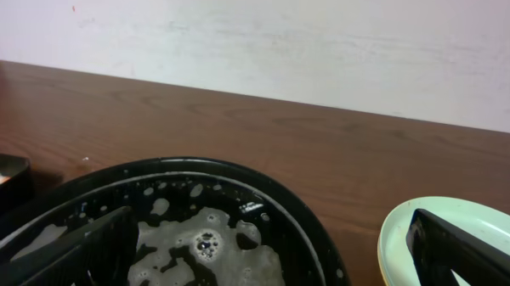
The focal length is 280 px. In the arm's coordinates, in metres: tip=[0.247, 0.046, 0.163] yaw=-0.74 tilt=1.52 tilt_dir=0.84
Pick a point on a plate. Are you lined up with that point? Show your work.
Plate: pixel (508, 234)
Where the gripper would land if lowered straight down: below the picture
Gap right in the picture ~ 0.250 m
Gap up in the picture ~ 0.140 m
Picture right, in the arm's axes = (cos(yaw), sin(yaw)) = (cos(-0.74), sin(-0.74)) = (0.738, -0.674)
Picture up, in the arm's axes = (-sin(yaw), cos(yaw)) = (0.674, 0.738)
Move = gap right * picture right + gap up * picture up = 0.250 * (0.738, -0.674) + 0.140 * (0.674, 0.738) = (0.279, -0.065) m
Target = tip + move = (0.247, 0.046) + (0.279, -0.065) = (0.526, -0.019) m
Distance to move = sqrt(0.279**2 + (-0.065)**2) = 0.286 m
Lined up (within 0.02 m)? 0.286 >= 0.02, so no
